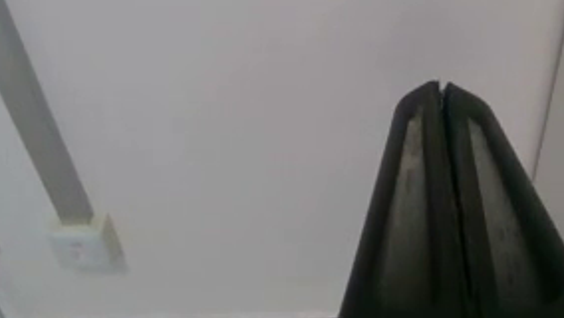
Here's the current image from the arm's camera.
Between the surface at 259,140 and the surface at 267,295, which is further from where the shot was taken?
1) the surface at 259,140
2) the surface at 267,295
2

Between the surface at 267,217 and the surface at 489,12, which is further from where the shot was taken?
1) the surface at 489,12
2) the surface at 267,217
2

Between the surface at 209,195 and the surface at 350,96, which is further from where the shot was taken?
1) the surface at 350,96
2) the surface at 209,195
2

How far does the surface at 221,177 lie from the point of view of this shot?
1) 29.1 inches
2) 42.1 inches
1

The surface at 267,217 to the surface at 209,195, how far?
1) 0.7 inches
2) 1.4 inches
3) 2.9 inches
4) 5.8 inches
3

